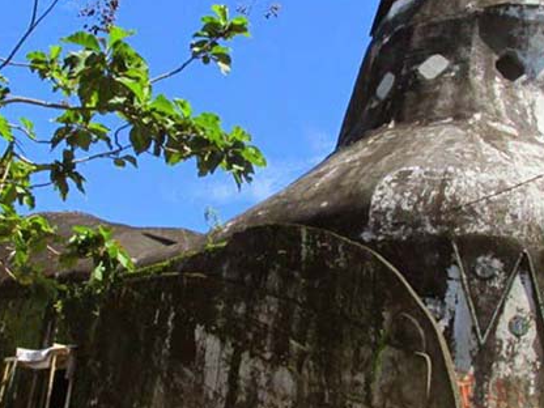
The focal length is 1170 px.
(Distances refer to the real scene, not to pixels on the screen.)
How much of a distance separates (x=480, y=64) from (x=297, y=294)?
13.2ft

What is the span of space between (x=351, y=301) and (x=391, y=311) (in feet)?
1.54

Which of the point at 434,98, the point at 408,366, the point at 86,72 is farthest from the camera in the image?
the point at 434,98

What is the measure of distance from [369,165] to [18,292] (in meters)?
5.96

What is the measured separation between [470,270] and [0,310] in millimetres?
7765

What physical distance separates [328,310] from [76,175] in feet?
13.7

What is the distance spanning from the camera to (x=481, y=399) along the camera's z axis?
35.5 feet

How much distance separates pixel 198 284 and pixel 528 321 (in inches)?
142

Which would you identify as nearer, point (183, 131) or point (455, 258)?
point (183, 131)

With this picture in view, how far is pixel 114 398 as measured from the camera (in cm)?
1322

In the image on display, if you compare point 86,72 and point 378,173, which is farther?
point 378,173

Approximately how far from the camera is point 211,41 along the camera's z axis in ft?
26.3

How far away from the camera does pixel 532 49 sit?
1404 centimetres

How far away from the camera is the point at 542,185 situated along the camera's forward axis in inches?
477

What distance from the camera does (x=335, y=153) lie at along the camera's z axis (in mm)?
14459

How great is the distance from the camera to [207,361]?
12.2 m

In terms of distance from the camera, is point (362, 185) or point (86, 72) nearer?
point (86, 72)

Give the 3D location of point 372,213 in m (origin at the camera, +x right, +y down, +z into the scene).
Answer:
(1.02, 0.10, 11.87)

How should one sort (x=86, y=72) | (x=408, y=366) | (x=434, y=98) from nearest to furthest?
(x=86, y=72) < (x=408, y=366) < (x=434, y=98)

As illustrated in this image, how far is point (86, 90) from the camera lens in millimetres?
7272

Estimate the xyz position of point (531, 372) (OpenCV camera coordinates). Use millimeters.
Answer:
(2429, 1568, 11037)

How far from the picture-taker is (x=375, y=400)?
10892 millimetres

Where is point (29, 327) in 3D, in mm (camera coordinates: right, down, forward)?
(-3239, 1645, 15702)
